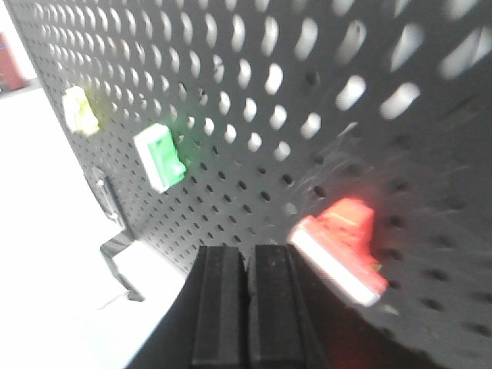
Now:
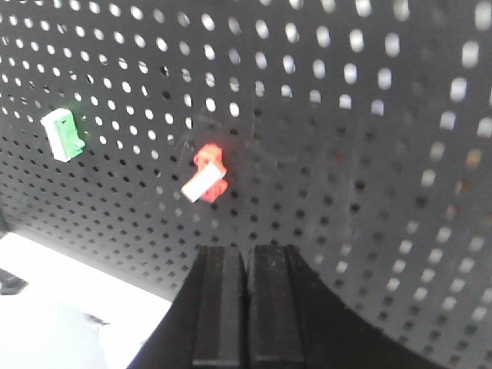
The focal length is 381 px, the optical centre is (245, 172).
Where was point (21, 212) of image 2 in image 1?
[141, 225]
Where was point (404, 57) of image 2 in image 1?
out of view
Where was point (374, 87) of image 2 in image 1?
out of view
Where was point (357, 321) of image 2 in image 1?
on the gripper
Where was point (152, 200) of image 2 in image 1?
hidden
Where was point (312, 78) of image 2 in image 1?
out of view
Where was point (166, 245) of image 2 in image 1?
hidden
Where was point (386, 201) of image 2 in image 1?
out of view
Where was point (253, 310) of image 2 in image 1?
on the gripper
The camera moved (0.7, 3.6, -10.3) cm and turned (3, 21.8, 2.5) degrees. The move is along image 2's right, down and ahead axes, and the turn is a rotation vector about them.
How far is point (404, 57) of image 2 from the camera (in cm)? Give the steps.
Same point in image 1: out of view, so can't triangulate
Depth ≈ 17.9 cm
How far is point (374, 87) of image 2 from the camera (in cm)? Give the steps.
Same point in image 1: out of view, so can't triangulate
Depth ≈ 19.1 cm
